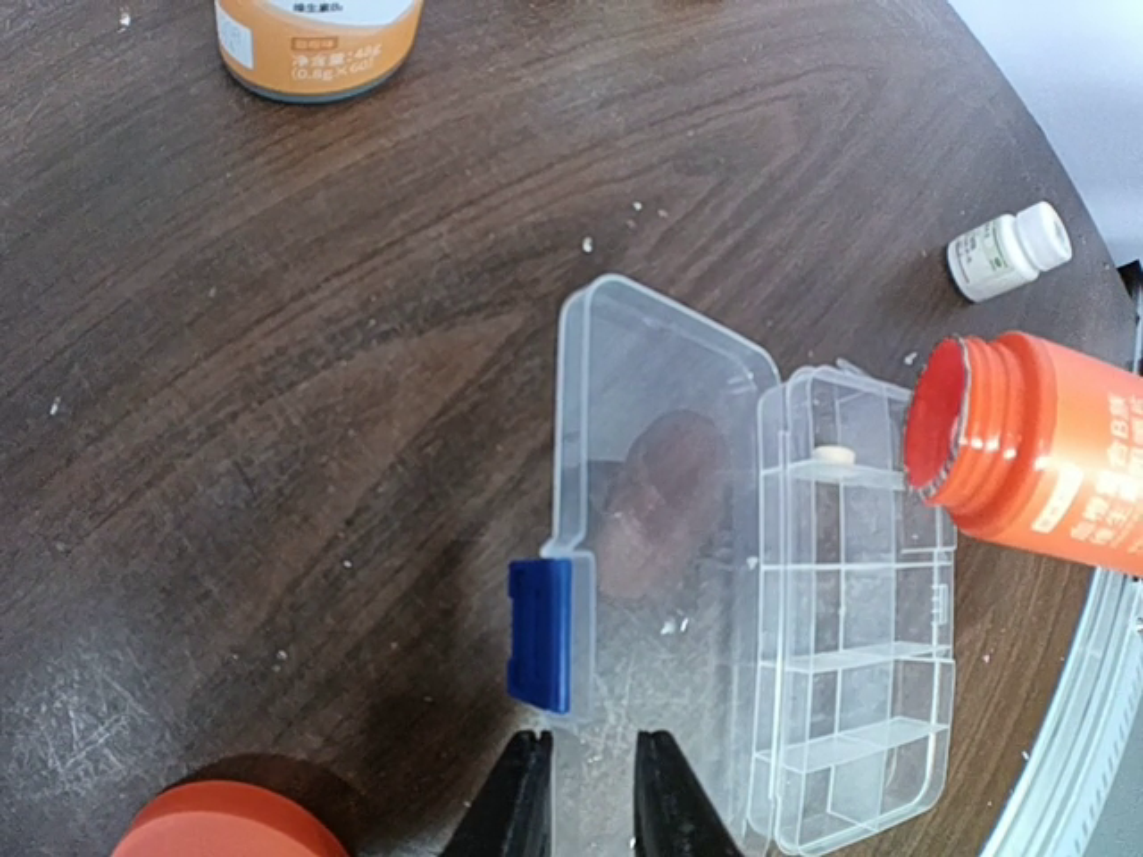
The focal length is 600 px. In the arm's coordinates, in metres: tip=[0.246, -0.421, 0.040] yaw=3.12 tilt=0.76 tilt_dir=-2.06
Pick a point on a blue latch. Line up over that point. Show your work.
Blue latch: pixel (543, 632)
Going straight down, the gripper lands at: (538, 723)
Gap right in the picture ≈ -0.009 m
Gap up in the picture ≈ 0.023 m
Picture right, in the arm's axes = (cos(yaw), sin(yaw)) = (cos(3.12), sin(3.12)) = (-1.000, 0.022)
Picture up, in the arm's axes = (-sin(yaw), cos(yaw)) = (-0.022, -1.000)
Move = gap right × picture right + gap up × picture up = -0.009 × (-1.000, 0.022) + 0.023 × (-0.022, -1.000) = (0.008, -0.023) m
Target = tip + move = (0.246, -0.421) + (0.008, -0.023) = (0.254, -0.444) m
Distance to move = √(0.008² + (-0.023)²) = 0.024 m
Already lined up (within 0.02 m)? 0.024 ≥ 0.02, so no
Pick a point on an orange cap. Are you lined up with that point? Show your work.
Orange cap: pixel (233, 820)
Going straight down, the gripper lands at: (538, 723)
Gap right in the picture ≈ -0.062 m
Gap up in the picture ≈ -0.014 m
Picture right, in the arm's axes = (cos(yaw), sin(yaw)) = (cos(3.12), sin(3.12)) = (-1.000, 0.022)
Picture up, in the arm's axes = (-sin(yaw), cos(yaw)) = (-0.022, -1.000)
Move = gap right × picture right + gap up × picture up = -0.062 × (-1.000, 0.022) + (-0.014) × (-0.022, -1.000) = (0.062, 0.013) m
Target = tip + move = (0.246, -0.421) + (0.062, 0.013) = (0.308, -0.408) m
Distance to move = √(0.062² + 0.013²) = 0.063 m
Lined up (within 0.02 m)? 0.063 ≥ 0.02, so no
